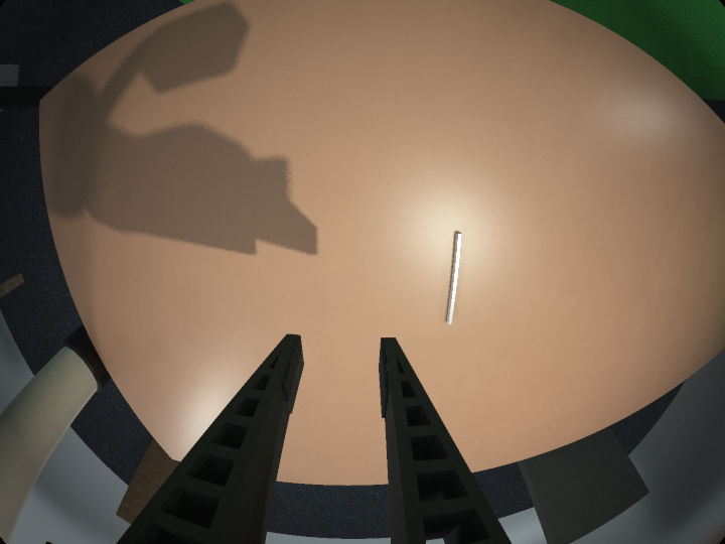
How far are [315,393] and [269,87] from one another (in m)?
0.25

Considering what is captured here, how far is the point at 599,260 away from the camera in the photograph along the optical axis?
0.630ft

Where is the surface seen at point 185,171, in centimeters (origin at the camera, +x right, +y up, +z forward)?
(-12.5, 7.1, 16.2)

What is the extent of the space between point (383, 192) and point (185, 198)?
14.1 centimetres

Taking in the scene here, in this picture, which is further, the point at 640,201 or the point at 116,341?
the point at 116,341

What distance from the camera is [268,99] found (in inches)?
5.76

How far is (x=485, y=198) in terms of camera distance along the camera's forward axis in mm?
174

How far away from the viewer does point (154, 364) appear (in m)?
0.23

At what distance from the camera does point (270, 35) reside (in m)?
0.13

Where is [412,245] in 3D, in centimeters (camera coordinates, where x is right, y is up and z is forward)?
(3.4, 1.8, 18.7)

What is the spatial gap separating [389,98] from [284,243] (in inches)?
4.62

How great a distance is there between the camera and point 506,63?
0.441 ft

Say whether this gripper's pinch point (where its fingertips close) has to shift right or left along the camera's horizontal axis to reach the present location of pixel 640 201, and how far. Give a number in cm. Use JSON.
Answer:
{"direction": "right", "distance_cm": 27.9}

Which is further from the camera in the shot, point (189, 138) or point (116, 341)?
point (116, 341)

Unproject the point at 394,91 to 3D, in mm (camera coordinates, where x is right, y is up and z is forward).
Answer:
(20, 111, 146)

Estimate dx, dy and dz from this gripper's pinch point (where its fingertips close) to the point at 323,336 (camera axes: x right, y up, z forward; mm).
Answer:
(-22, -18, 102)

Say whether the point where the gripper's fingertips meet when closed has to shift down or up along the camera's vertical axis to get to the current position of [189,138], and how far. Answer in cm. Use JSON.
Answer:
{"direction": "up", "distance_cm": 12.6}

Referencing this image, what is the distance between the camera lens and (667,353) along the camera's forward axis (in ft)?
0.86

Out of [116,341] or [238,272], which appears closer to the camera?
[238,272]

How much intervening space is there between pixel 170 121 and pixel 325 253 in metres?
0.15

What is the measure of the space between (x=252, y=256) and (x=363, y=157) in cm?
10.2

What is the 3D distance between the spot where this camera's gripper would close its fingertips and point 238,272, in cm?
12.0

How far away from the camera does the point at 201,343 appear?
220 mm

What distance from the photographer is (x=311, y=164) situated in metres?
0.17

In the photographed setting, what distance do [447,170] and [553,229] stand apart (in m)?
0.10
